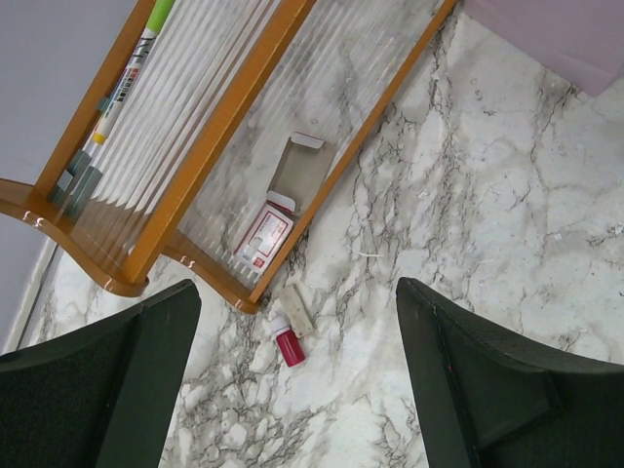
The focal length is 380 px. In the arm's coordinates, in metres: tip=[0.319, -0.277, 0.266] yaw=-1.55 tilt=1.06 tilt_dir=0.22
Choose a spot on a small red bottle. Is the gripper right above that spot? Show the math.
Small red bottle: pixel (290, 346)
Where the gripper would land: (389, 291)
Gap right in the image ≈ -0.099 m
Gap up in the image ≈ -0.054 m
Image right, in the arm's axes = (cos(yaw), sin(yaw)) = (cos(-1.55), sin(-1.55)) = (0.021, -1.000)
Image up, in the arm's axes = (-sin(yaw), cos(yaw)) = (1.000, 0.021)
Move = gap right × image right + gap up × image up = -0.099 × (0.021, -1.000) + (-0.054) × (1.000, 0.021) = (-0.056, 0.098) m
Goal = tip + move = (0.319, -0.277) + (-0.056, 0.098) = (0.263, -0.179) m
Length of the move = √((-0.056)² + 0.098²) = 0.113 m
Lined up (within 0.02 m)? 0.113 ≥ 0.02, so no
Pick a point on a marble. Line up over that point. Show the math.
Marble: pixel (468, 205)
Where the gripper would land: (389, 291)
Gap right in the image ≈ 0.079 m
Gap up in the image ≈ 0.080 m
Image right, in the arm's axes = (cos(yaw), sin(yaw)) = (cos(-1.55), sin(-1.55)) = (0.021, -1.000)
Image up, in the arm's axes = (-sin(yaw), cos(yaw)) = (1.000, 0.021)
Move = gap right × image right + gap up × image up = 0.079 × (0.021, -1.000) + 0.080 × (1.000, 0.021) = (0.082, -0.077) m
Goal = tip + move = (0.319, -0.277) + (0.082, -0.077) = (0.401, -0.354) m
Length of the move = √(0.082² + (-0.077)²) = 0.112 m
Lined up already (within 0.02 m)? 0.112 ≥ 0.02, so no
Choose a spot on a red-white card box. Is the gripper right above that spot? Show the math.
Red-white card box: pixel (263, 236)
Where the gripper would land: (389, 291)
Gap right in the image ≈ -0.126 m
Gap up in the image ≈ 0.060 m
Image right, in the arm's axes = (cos(yaw), sin(yaw)) = (cos(-1.55), sin(-1.55)) = (0.021, -1.000)
Image up, in the arm's axes = (-sin(yaw), cos(yaw)) = (1.000, 0.021)
Move = gap right × image right + gap up × image up = -0.126 × (0.021, -1.000) + 0.060 × (1.000, 0.021) = (0.057, 0.127) m
Goal = tip + move = (0.319, -0.277) + (0.057, 0.127) = (0.376, -0.150) m
Length of the move = √(0.057² + 0.127²) = 0.139 m
Lined up (within 0.02 m)? 0.139 ≥ 0.02, so no
